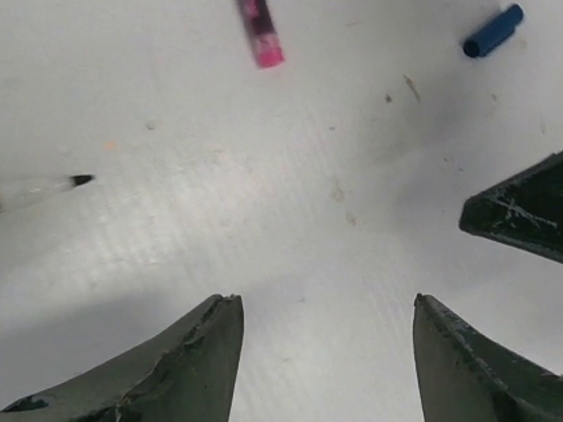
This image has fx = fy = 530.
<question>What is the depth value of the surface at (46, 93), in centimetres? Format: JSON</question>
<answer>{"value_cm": 18.1}</answer>
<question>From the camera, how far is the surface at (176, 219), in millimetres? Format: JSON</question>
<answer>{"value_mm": 197}</answer>
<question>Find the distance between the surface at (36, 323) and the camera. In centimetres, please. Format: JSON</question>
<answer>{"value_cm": 17.3}</answer>
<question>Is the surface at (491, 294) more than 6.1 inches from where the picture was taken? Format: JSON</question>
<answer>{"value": true}</answer>
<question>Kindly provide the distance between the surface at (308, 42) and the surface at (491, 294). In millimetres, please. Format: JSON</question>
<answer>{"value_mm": 156}</answer>
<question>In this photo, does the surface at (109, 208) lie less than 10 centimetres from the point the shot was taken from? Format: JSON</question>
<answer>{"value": false}</answer>
